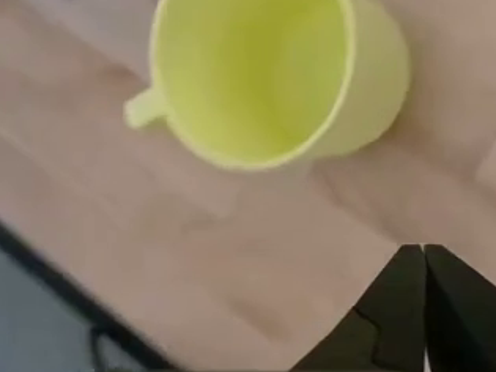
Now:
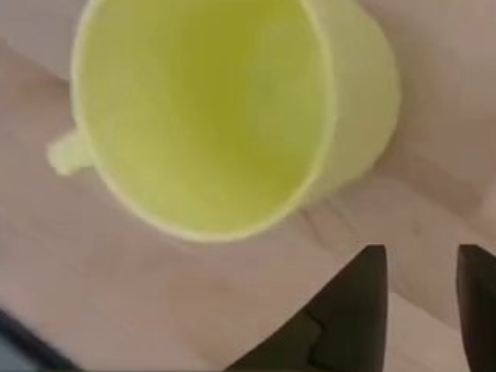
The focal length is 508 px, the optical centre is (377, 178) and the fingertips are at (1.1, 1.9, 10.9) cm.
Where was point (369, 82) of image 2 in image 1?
[384, 62]
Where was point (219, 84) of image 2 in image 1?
[260, 62]
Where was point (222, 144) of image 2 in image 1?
[260, 110]
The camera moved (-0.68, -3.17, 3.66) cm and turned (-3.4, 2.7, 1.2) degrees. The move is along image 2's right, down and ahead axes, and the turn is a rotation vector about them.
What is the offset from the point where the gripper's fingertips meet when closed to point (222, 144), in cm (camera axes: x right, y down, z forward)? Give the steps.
Match in image 1: (260, 110)
Lens distortion: small
Corrected for the turn = (260, 110) rotated by (3.4, -2.7, -1.2) degrees = (231, 81)
Parallax in y = 81 - 144 = -63 px
Pixels from centre = 81 - 178 = -97 px
Depth = (focal length * move down - pixels from centre * move ahead) / parallax = (508 * (-3.17) - (-97) * 3.66) / (-63) = (-1610.36 - (-355.02)) / (-63) = -1255.34 / (-63) = 19.9 cm
Right of the camera = (x - centre x) * depth / focal length = (222 - 377) * 19.9 / 508 = -6.1 cm
Down from the camera = (y - centre y) * depth / focal length = (144 - 178) * 19.9 / 508 = -1.3 cm
From the fingertips = (right, down, depth) - fingertips = (-6.1, -1.3, 19.9) - (1.1, 1.9, 10.9) = (-7.2, -3.2, 9.0) cm
If I closed now, would that point be between the fingertips? no
